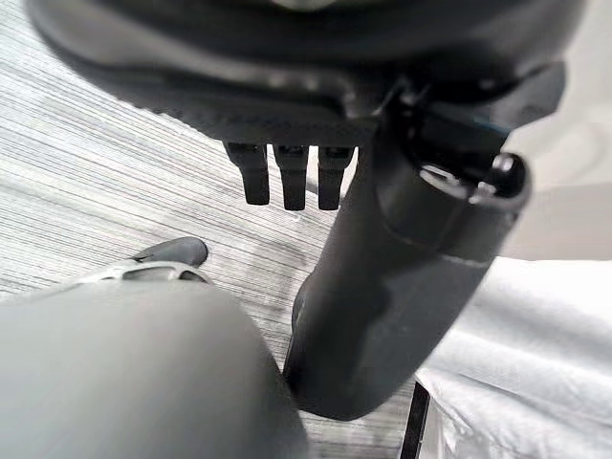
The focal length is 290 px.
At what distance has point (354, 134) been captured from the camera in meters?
0.06

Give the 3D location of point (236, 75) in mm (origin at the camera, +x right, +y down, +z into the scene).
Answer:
(-14, -29, 50)

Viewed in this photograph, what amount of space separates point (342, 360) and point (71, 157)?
0.60 metres

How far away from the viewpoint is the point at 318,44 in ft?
0.15

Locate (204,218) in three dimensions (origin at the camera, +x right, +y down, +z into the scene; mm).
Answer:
(-222, -43, 556)

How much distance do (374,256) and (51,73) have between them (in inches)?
26.59

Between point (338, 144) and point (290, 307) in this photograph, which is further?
point (290, 307)

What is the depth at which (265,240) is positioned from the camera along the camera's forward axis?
61.2cm

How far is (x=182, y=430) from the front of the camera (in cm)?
7.5

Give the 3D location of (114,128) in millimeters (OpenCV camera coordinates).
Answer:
(-355, -194, 502)

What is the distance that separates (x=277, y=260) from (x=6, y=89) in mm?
533

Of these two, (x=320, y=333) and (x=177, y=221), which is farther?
(x=177, y=221)

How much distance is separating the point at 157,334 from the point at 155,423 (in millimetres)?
31

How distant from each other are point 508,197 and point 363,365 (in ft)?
0.19

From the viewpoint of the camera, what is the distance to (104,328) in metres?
0.10

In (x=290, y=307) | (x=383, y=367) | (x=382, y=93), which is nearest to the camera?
(x=382, y=93)

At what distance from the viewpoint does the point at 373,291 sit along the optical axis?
71 mm

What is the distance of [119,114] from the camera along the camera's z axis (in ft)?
1.66

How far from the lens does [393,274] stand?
67 mm

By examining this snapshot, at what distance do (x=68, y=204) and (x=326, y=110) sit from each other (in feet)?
1.94

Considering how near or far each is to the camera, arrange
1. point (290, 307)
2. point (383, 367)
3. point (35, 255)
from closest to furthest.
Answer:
1. point (383, 367)
2. point (35, 255)
3. point (290, 307)

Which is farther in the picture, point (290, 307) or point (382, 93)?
point (290, 307)

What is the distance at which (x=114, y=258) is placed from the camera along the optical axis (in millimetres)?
500
